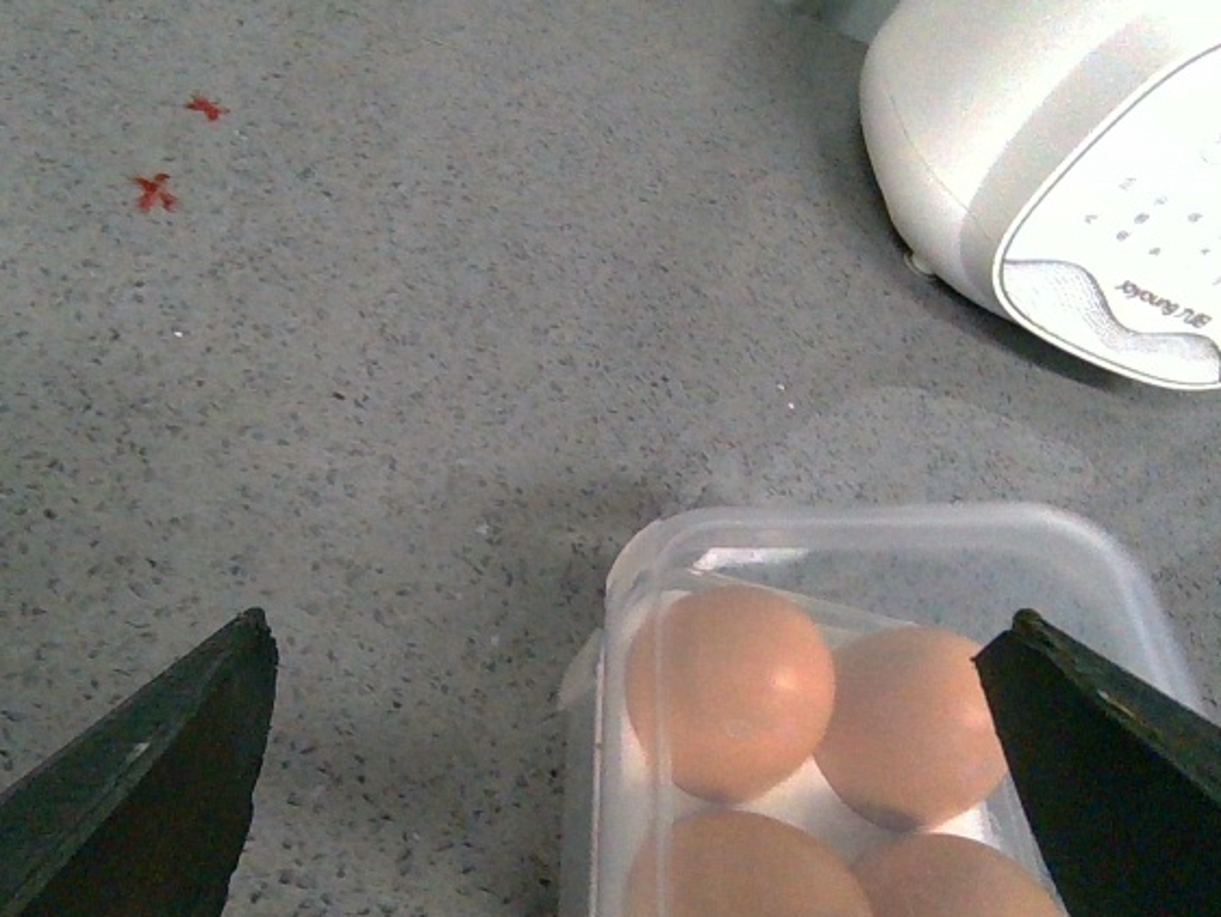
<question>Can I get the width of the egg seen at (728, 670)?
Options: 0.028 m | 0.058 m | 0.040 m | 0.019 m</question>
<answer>0.040 m</answer>
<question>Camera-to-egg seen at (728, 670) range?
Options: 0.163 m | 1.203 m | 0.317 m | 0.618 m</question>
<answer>0.163 m</answer>
